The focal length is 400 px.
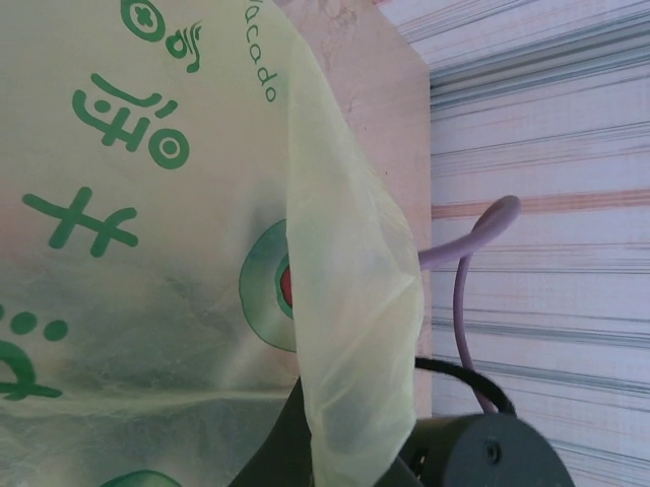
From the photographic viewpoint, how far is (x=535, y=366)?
68.6cm

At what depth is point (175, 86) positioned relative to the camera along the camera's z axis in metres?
0.285

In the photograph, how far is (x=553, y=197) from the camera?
0.683 meters

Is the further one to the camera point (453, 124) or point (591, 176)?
point (453, 124)

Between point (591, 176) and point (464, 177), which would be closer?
point (591, 176)

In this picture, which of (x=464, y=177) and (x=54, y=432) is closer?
(x=54, y=432)

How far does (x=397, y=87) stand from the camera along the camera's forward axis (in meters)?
0.637

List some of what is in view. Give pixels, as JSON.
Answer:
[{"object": "purple cable", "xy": [474, 239]}, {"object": "film", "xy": [152, 204]}]

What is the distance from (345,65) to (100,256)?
39.3cm

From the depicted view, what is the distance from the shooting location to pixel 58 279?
23.0 centimetres

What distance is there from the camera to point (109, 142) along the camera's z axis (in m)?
0.254

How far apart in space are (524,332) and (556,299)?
3.08 inches

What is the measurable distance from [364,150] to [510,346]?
17.95 inches

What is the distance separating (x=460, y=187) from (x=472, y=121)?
12.9 centimetres

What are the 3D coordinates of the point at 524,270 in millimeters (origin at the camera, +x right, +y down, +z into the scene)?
(364, 53, 703)

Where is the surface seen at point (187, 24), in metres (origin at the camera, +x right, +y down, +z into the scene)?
(-0.098, -0.159, 0.289)

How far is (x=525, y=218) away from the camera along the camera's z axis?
27.80 inches

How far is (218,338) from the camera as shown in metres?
0.297
